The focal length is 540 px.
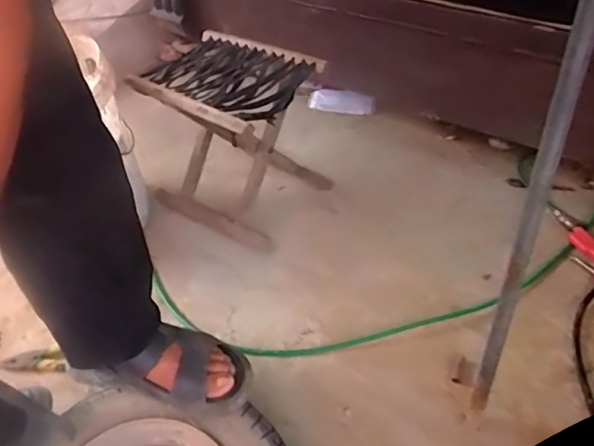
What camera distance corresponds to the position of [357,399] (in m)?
0.838

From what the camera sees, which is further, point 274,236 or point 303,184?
point 303,184

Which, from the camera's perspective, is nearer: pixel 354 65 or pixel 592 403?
pixel 592 403

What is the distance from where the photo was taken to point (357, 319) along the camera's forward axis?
941mm

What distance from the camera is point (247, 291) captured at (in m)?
0.987

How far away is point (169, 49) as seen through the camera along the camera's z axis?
5.663ft

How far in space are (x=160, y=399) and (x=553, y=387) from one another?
584 millimetres

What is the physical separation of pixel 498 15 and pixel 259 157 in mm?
496

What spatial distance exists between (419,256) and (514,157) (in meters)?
0.298

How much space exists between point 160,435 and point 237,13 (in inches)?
42.24

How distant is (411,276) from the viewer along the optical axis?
3.346ft

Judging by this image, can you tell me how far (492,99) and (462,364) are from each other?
50.3 centimetres

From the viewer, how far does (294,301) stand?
976 mm

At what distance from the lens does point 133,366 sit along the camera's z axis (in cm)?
74.0

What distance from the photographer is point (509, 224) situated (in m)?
1.093

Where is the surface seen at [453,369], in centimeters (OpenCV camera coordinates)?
(24.2, 22.7, 85.2)

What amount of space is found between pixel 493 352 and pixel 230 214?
604 millimetres

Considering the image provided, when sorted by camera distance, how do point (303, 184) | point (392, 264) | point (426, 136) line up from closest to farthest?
point (392, 264), point (303, 184), point (426, 136)

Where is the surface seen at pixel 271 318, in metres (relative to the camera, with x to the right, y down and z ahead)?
(-0.046, 0.168, 0.948)

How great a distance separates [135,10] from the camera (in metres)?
1.626

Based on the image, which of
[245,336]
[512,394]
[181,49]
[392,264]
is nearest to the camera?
[512,394]

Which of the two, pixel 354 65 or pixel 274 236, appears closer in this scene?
pixel 274 236

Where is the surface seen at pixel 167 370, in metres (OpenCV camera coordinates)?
(-0.180, 0.205, 0.740)
